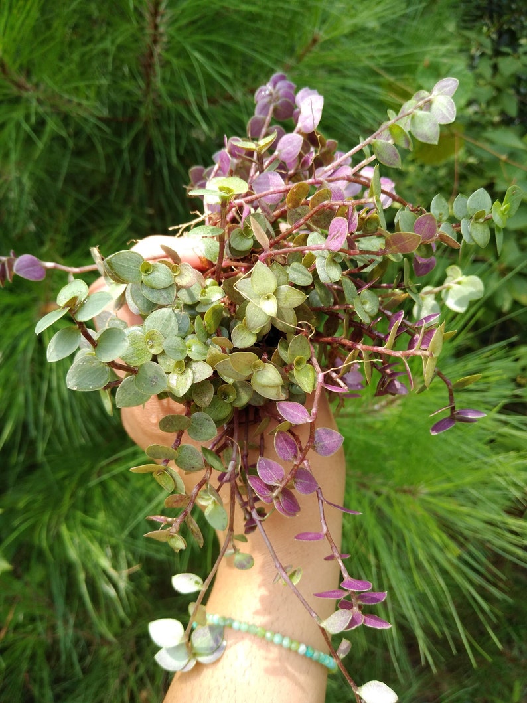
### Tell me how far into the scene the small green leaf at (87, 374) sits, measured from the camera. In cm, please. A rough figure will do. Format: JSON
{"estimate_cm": 26}

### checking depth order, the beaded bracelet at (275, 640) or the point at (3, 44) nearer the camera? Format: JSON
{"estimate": "beaded bracelet at (275, 640)"}

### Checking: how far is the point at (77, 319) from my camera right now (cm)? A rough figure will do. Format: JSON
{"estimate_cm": 25}

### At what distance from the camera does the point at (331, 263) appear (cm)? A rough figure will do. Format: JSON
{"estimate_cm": 28}

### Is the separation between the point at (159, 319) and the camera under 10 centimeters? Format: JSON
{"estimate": false}

